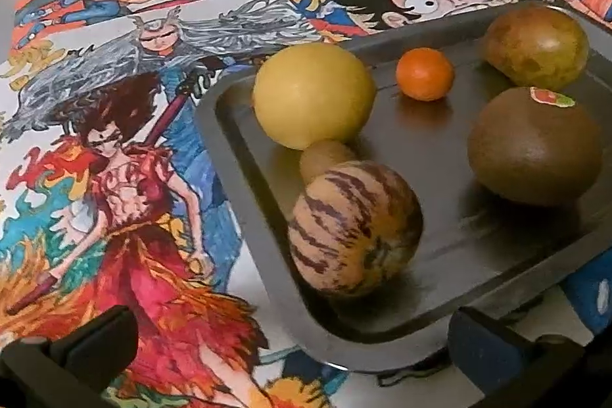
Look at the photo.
Let me know whether the striped melon-like fruit near 355,224 exceeds 4 centimetres in width. True or false?
True

depth from camera for the small brown kiwi near 330,150
Reply in plain English.
Maybe 22.0 centimetres.

Length of the straight line joining the striped melon-like fruit near 355,224 and the small brown kiwi near 330,150? Reply in plain English.
About 6.4 centimetres apart.

